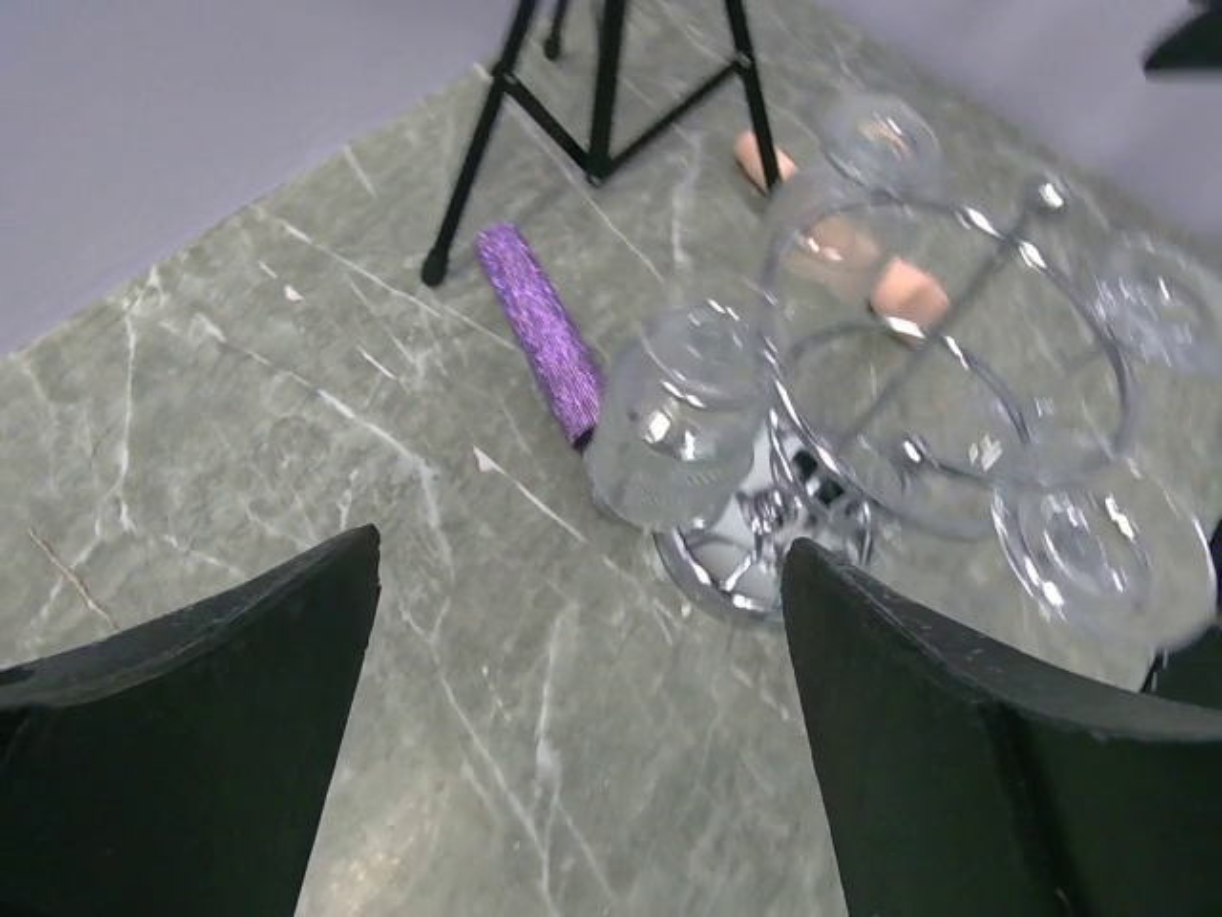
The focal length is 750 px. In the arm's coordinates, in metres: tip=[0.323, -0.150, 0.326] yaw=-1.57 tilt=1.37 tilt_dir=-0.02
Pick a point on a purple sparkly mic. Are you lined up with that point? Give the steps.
Purple sparkly mic: pixel (562, 362)
Where the gripper would land if it went straight down: (551, 752)
Gap right in the picture ≈ -0.005 m
Gap up in the picture ≈ 0.239 m
Picture right, in the arm's axes = (cos(yaw), sin(yaw)) = (cos(-1.57), sin(-1.57)) = (0.001, -1.000)
Picture up, in the arm's axes = (-sin(yaw), cos(yaw)) = (1.000, 0.001)
Move = gap right × picture right + gap up × picture up = -0.005 × (0.001, -1.000) + 0.239 × (1.000, 0.001) = (0.239, 0.005) m
Target = tip + move = (0.323, -0.150) + (0.239, 0.005) = (0.562, -0.145) m
Length of the move = √(0.239² + 0.005²) = 0.239 m
Lined up (within 0.02 m)? 0.239 ≥ 0.02, so no
